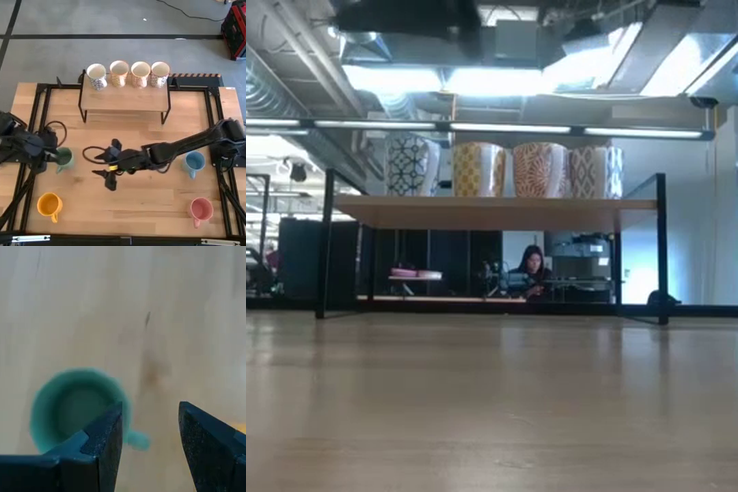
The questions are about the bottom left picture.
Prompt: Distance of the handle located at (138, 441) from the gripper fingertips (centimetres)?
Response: 21 cm.

